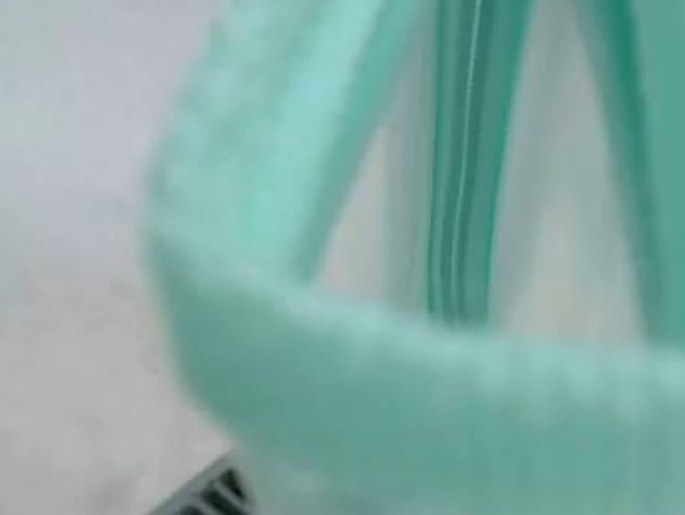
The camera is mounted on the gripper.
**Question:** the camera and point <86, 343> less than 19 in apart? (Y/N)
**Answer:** Y

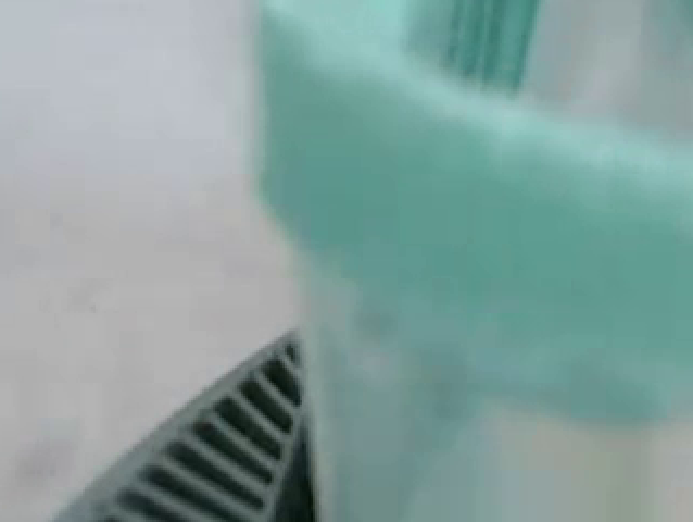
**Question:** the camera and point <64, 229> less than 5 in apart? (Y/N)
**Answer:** N

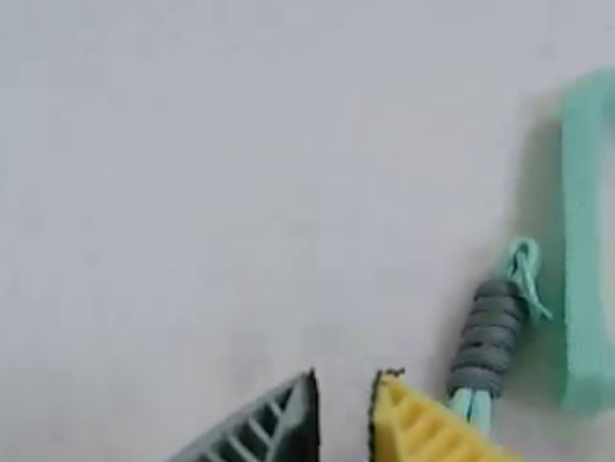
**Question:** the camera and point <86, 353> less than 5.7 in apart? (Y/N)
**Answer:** N

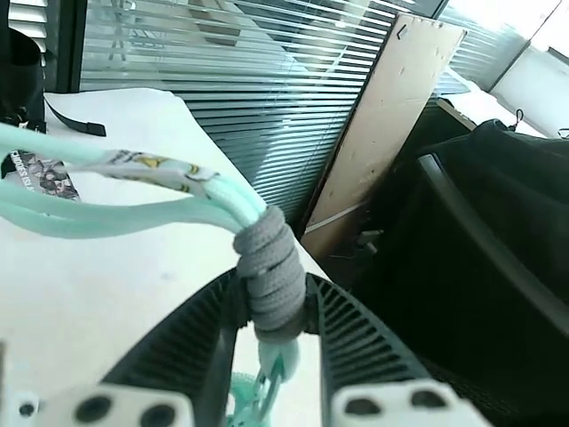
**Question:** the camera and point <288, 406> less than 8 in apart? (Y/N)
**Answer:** N

